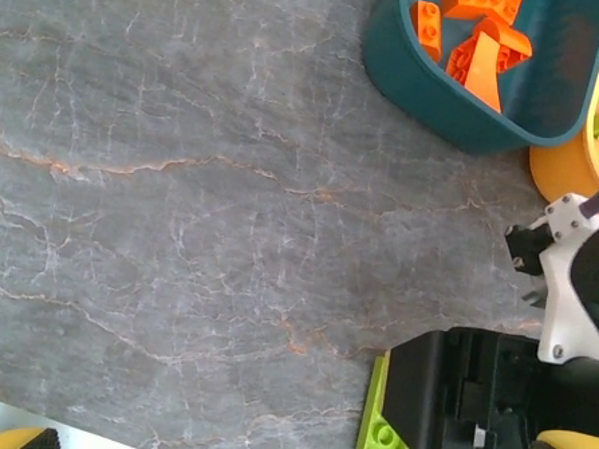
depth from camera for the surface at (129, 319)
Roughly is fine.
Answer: 286 millimetres.
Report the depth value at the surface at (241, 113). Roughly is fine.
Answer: 335 millimetres.
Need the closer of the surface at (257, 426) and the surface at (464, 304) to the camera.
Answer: The surface at (257, 426).
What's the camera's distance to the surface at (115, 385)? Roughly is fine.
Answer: 277 millimetres.
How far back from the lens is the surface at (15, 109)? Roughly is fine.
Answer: 280 millimetres.
